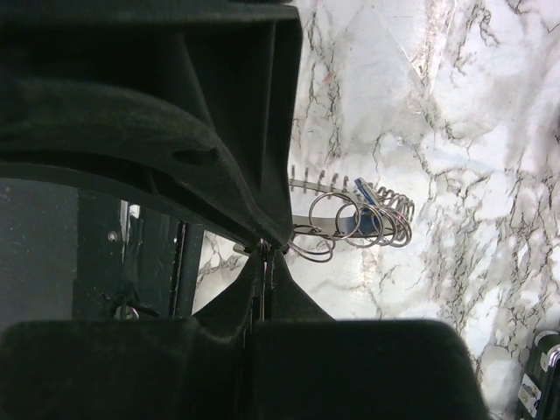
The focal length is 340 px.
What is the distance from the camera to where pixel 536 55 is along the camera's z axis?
268mm

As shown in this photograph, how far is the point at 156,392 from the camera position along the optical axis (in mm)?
30

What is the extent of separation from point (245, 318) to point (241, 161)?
0.143 ft

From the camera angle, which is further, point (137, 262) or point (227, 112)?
point (137, 262)

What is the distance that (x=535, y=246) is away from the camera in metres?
0.302

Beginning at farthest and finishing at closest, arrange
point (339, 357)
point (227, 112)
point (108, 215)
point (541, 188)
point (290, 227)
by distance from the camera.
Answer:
1. point (108, 215)
2. point (541, 188)
3. point (290, 227)
4. point (227, 112)
5. point (339, 357)

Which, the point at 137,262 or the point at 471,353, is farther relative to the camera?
the point at 137,262

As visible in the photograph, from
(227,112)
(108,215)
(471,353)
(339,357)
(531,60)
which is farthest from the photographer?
(108,215)

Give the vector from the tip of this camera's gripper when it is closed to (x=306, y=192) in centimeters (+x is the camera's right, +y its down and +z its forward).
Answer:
(2.9, -3.9, 18.2)

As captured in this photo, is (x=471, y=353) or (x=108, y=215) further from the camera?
(x=108, y=215)

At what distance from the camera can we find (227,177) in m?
0.079

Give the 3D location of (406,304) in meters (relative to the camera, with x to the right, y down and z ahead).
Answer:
(0.123, 0.092, 0.339)

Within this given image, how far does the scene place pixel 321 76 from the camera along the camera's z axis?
0.303 meters

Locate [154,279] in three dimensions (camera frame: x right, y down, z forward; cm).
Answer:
(-14.7, 7.8, 39.2)

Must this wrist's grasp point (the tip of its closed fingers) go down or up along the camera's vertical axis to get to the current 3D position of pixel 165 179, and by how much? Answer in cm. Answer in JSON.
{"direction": "up", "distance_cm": 2.8}

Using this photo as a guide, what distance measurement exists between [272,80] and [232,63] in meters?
0.023

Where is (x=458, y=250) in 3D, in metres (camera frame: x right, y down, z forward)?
(0.163, 0.036, 0.316)

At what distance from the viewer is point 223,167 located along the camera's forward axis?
0.073 metres

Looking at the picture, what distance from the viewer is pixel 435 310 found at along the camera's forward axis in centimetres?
33.4

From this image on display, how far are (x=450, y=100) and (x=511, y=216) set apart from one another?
116mm

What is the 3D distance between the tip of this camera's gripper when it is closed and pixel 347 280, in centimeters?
21.4

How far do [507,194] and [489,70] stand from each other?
106mm

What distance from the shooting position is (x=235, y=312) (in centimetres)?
8.3

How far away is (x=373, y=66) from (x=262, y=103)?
23.5 cm

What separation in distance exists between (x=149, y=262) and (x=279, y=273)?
0.314 metres

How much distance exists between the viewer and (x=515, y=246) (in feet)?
1.001

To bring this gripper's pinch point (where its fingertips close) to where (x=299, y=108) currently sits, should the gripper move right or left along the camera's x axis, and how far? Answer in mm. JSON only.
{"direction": "right", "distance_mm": 22}
